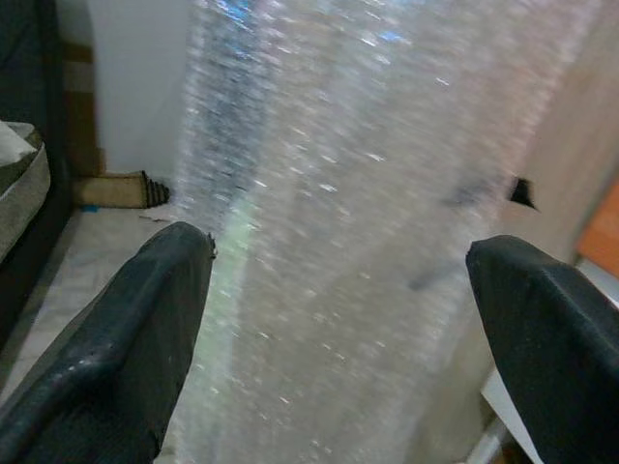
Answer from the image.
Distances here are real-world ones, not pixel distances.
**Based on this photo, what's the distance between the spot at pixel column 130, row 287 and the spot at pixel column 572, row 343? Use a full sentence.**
distance from the spot at pixel column 130, row 287 to the spot at pixel column 572, row 343 is roughly 73 millimetres

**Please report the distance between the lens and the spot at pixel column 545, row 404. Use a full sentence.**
The depth of the spot at pixel column 545, row 404 is 71 millimetres.

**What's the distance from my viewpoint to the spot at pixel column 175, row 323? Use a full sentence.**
The depth of the spot at pixel column 175, row 323 is 75 millimetres.

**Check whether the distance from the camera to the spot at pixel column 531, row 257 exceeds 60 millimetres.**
yes

